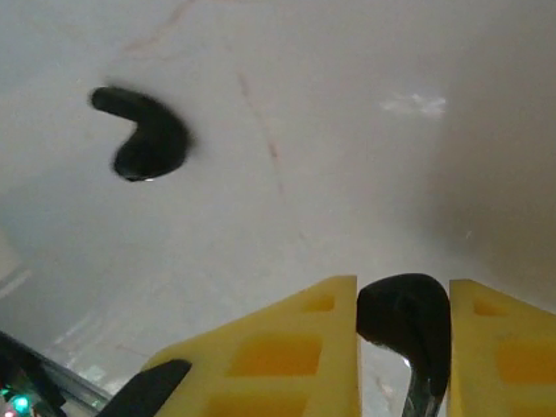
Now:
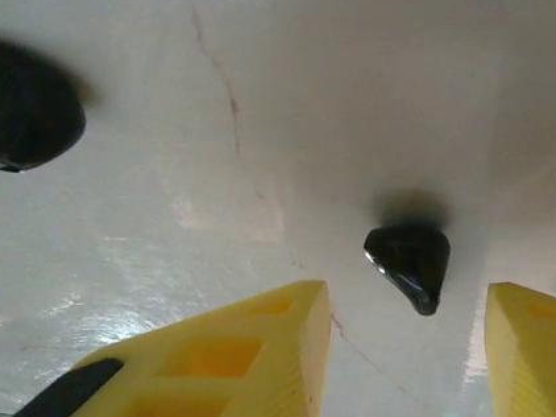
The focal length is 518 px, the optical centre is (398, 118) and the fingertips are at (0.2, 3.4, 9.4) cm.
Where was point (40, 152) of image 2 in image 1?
[151, 168]
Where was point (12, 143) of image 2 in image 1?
[138, 161]
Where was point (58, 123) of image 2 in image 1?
[167, 150]
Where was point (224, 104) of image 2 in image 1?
[266, 147]
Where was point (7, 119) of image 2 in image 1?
[138, 144]
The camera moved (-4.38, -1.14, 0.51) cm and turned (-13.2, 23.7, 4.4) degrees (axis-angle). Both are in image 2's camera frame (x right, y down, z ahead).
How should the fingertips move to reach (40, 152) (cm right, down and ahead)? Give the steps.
In image 1: (151, 168)
Lens distortion: small
With the camera's turn undone = (151, 168) rotated by (13.2, -23.7, -4.4) degrees = (-200, 79)
Shift in x = -200 - 40 = -240 px
Pixels from centre = -200 - 398 = -598 px
Depth = (focal length * move right - pixels from centre * move ahead) / shift = (518 * (-4.38) - (-598) * 0.51) / (-240) = (-2268.84 - (-304.98)) / (-240) = -1963.86 / (-240) = 8.2 cm
Right of the camera = (x - centre x) * depth / focal length = (40 - 398) * 8.2 / 518 = -5.7 cm
Down from the camera = (y - centre y) * depth / focal length = (152 - 118) * 8.2 / 518 = 0.5 cm
Offset = (right, down, depth) - fingertips = (-5.7, 0.5, 8.2) - (0.2, 3.4, 9.4) = (-5.9, -2.9, -1.2) cm
Would the fingertips close on that exact spot? no
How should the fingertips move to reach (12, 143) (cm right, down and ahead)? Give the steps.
In image 1: (138, 161)
Lens distortion: small
With the camera's turn undone = (138, 161) rotated by (13.2, -23.7, -4.4) degrees = (-228, 71)
Shift in x = -228 - 12 = -240 px
Pixels from centre = -228 - 398 = -626 px
Depth = (focal length * move right - pixels from centre * move ahead) / shift = (518 * (-4.38) - (-626) * 0.51) / (-240) = (-2268.84 - (-319.26)) / (-240) = -1949.58 / (-240) = 8.1 cm
Right of the camera = (x - centre x) * depth / focal length = (12 - 398) * 8.1 / 518 = -6.0 cm
Down from the camera = (y - centre y) * depth / focal length = (143 - 118) * 8.1 / 518 = 0.4 cm
Offset = (right, down, depth) - fingertips = (-6.0, 0.4, 8.1) - (0.2, 3.4, 9.4) = (-6.2, -3.0, -1.3) cm
Would the fingertips close on that exact spot? no
